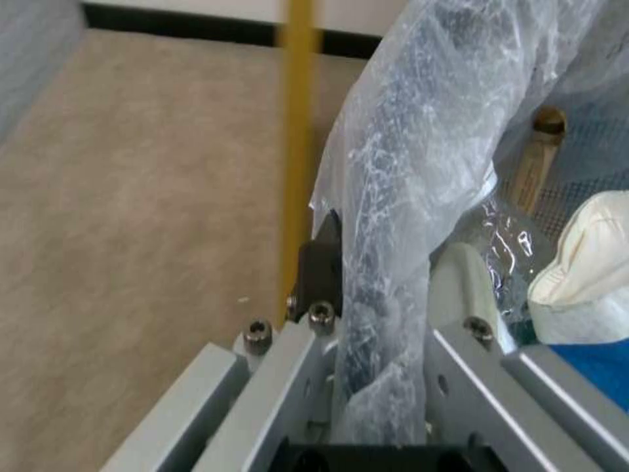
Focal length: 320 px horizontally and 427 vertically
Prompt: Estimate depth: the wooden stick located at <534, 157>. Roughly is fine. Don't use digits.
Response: one hundred eighty-seven millimetres

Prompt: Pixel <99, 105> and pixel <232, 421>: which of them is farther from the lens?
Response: pixel <99, 105>

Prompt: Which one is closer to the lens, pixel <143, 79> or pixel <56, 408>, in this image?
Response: pixel <56, 408>

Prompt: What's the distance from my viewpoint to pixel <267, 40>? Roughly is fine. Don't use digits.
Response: eight hundred forty-five millimetres

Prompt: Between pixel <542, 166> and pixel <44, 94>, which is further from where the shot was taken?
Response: pixel <44, 94>

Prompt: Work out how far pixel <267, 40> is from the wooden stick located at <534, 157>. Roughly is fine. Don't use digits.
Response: seven hundred eighty-seven millimetres

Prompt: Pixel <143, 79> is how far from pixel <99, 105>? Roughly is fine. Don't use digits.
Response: one hundred four millimetres

